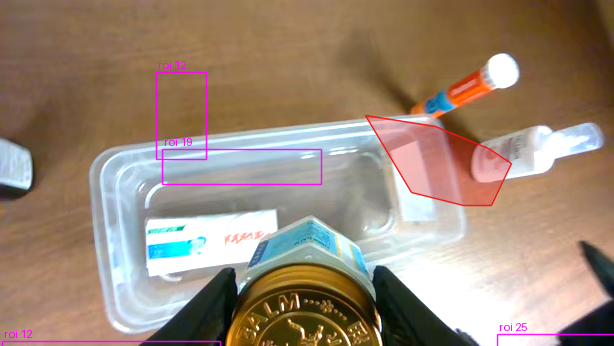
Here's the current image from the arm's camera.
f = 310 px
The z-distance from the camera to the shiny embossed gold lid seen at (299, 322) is seven centimetres.
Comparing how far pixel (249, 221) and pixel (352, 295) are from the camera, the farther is pixel (249, 221).
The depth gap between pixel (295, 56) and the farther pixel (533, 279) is six centimetres.
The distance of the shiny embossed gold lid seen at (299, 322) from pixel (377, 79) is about forty-one centimetres.
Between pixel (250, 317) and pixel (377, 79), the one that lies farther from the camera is pixel (377, 79).
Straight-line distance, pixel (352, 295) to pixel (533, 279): fifty-two centimetres.
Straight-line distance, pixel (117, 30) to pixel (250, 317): thirty-eight centimetres.
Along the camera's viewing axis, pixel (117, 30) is thirty-four centimetres out.
